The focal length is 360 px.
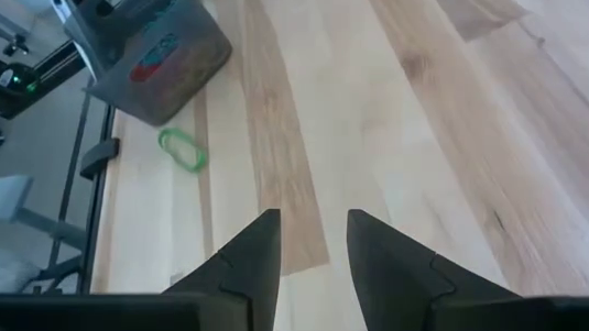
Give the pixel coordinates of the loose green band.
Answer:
(182, 149)

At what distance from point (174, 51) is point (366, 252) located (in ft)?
0.976

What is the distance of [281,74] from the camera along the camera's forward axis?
0.321m

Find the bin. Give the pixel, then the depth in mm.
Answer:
[151, 47], 311 mm

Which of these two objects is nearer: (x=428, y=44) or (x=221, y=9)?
(x=428, y=44)

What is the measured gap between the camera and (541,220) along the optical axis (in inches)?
7.24

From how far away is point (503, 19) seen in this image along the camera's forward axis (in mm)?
241

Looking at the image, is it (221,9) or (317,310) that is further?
(221,9)

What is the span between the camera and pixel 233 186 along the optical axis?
290mm

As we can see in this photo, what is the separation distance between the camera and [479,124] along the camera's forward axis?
0.219 m

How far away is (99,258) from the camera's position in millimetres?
331

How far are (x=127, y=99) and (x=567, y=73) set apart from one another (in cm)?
33.6

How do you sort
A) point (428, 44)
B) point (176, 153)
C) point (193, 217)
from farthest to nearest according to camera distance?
point (176, 153)
point (193, 217)
point (428, 44)

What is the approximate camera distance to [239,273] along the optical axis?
0.065 meters

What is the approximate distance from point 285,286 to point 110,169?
260 mm

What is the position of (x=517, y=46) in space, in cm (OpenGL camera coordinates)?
(14.1, 7.5, -22.8)

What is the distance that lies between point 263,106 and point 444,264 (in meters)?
0.260

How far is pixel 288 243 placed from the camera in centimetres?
24.5

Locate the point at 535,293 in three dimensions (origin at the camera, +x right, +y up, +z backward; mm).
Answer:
(114, -61, -173)
